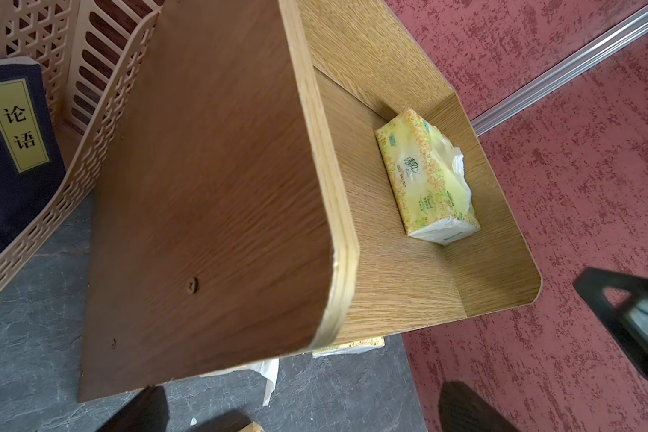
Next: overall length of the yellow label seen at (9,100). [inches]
roughly 3.4 inches
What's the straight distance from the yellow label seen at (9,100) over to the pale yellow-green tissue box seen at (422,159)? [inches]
roughly 15.2 inches
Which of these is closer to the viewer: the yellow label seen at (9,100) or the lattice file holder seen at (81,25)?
the yellow label
